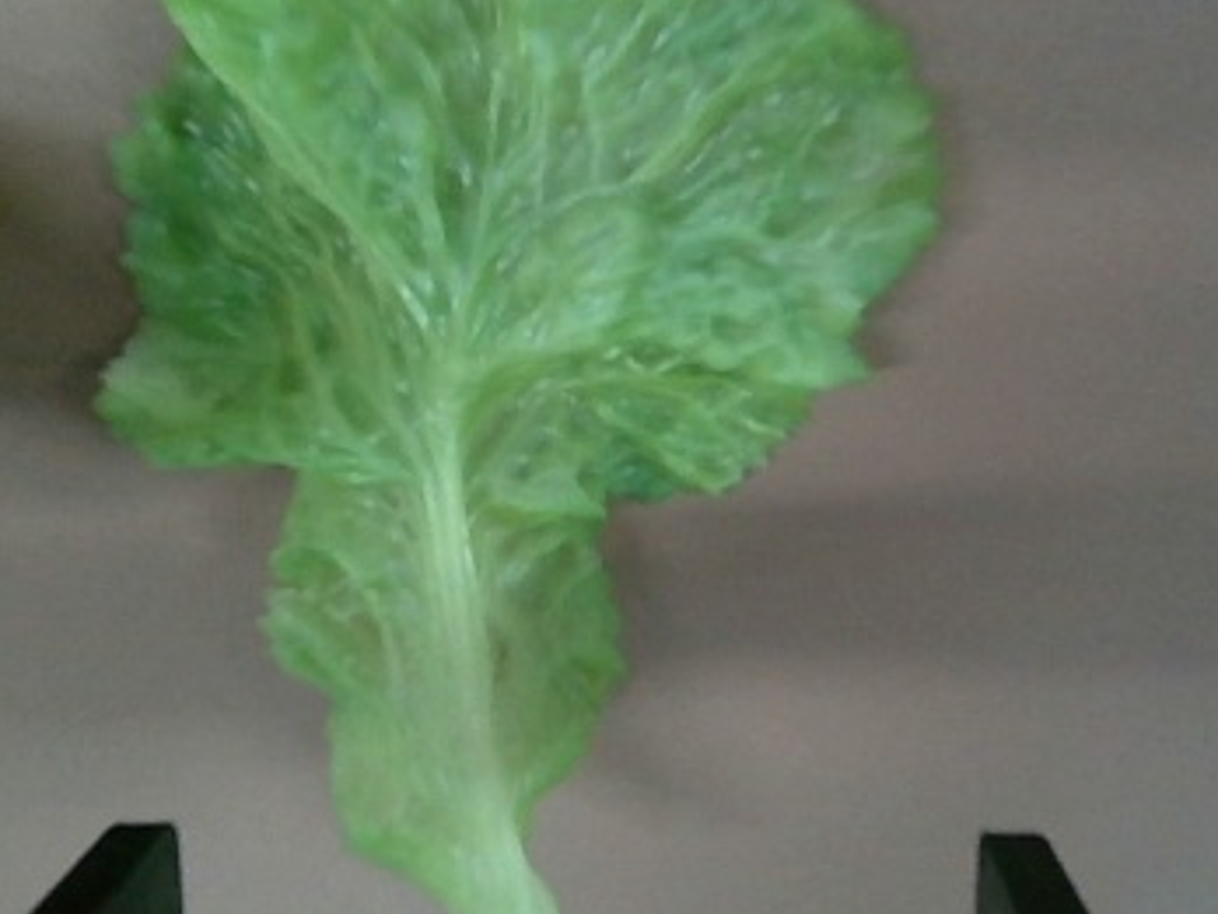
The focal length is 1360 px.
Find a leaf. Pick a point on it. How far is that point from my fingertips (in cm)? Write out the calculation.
Where the fingertips would meet: at (592, 864), depth ~ 16.4 cm
Leaf: at (502, 292), depth ~ 18.8 cm
Forward = object depth - fingertip depth = 18.8 - 16.4 = 2.4 cm
Right of the fingertips ~ -1.4 cm
Down from the fingertips ~ -7.1 cm
Straight-line distance = sqrt(forward**2 + right**2 + down**2) = sqrt(2.4**2 + (-1.4)**2 + (-7.1)**2) = 7.6 cm
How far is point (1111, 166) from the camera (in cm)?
20.2
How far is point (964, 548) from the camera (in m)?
0.23
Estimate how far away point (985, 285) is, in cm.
21.0
